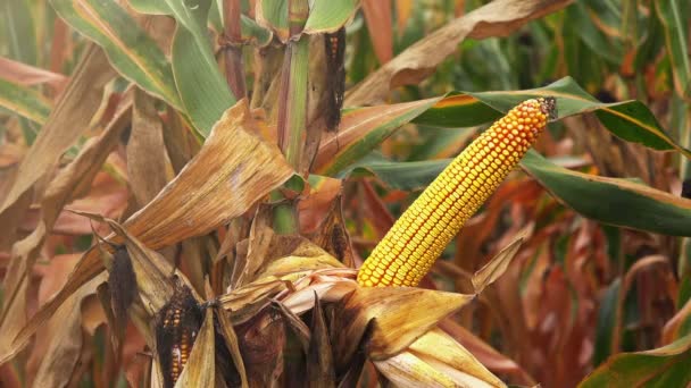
Distance of the corn cob @ (454, 197) from the lens?
Answer: approx. 93.0 cm
Can u tell how long the corn cob @ (454, 197) is
Answer: approx. 17.6 cm
Please tell me the depth of the curled dry leaf @ (193, 197) as seen from the camera.
Answer: approx. 98.5 cm
